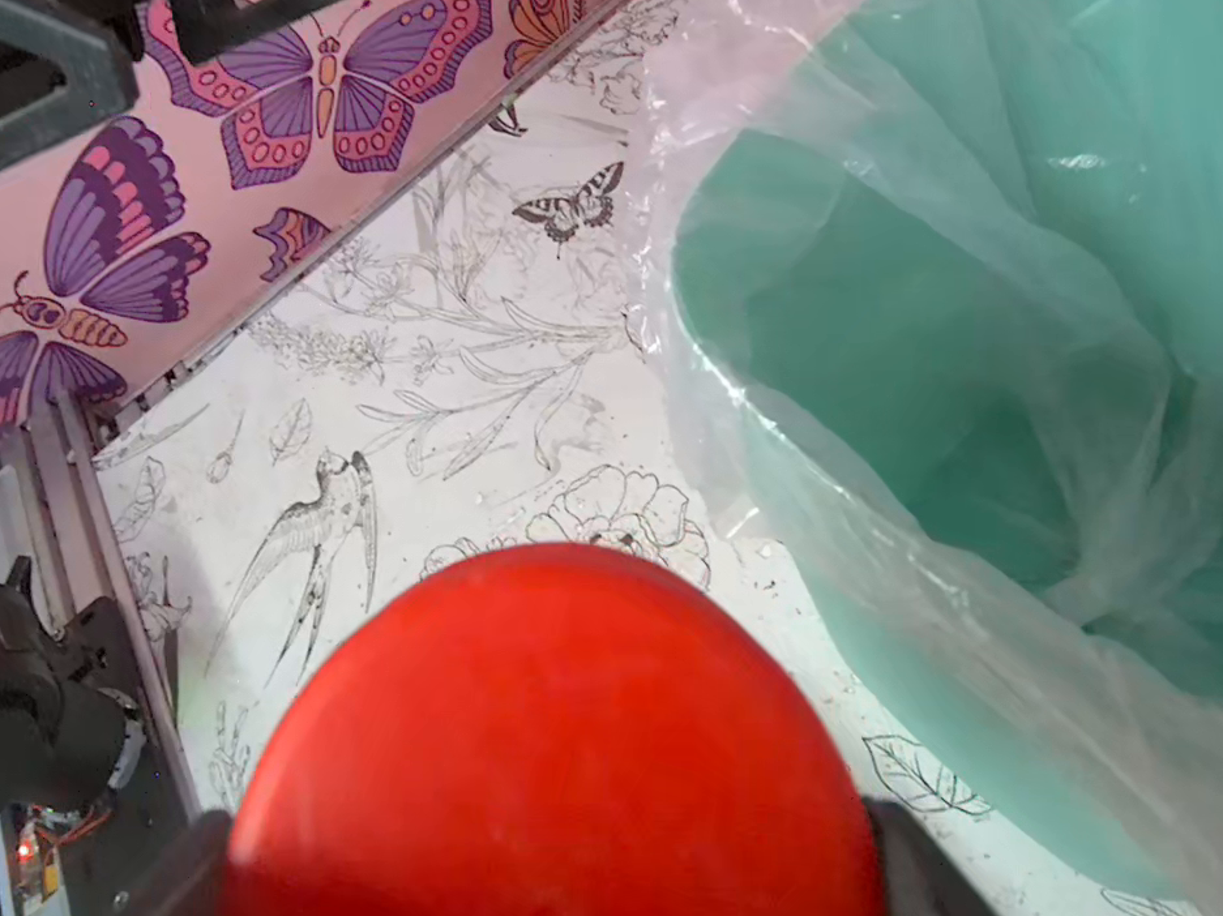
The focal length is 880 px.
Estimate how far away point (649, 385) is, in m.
0.540
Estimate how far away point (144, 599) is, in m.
0.599
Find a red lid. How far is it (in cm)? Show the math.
Position in the image: (556, 899)
Edges: (230, 852), (873, 852)
Apparent span = 873 - 230 = 643 px
Physical span ≈ 6.1 cm
Depth = focal length · physical span / apparent span = 880 · 6.1 / 643 = 8.3 cm
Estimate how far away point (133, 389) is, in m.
0.779
